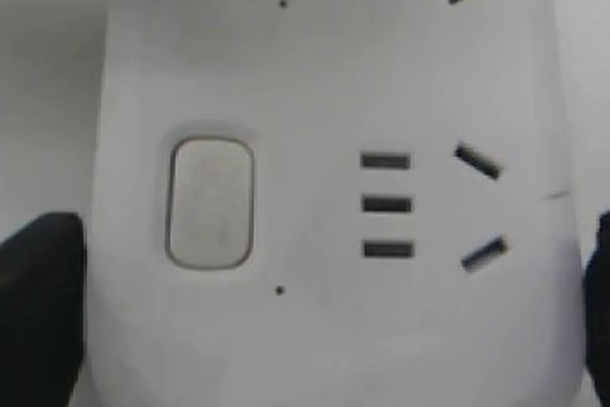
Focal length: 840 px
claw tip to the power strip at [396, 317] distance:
0.7cm
